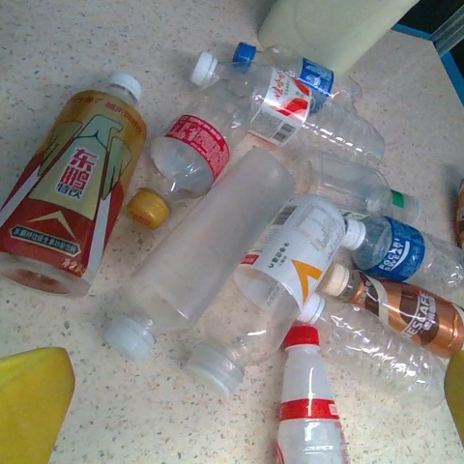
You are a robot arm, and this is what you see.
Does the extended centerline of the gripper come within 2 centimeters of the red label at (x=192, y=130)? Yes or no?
no
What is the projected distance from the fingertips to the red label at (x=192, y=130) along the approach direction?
243 millimeters more.
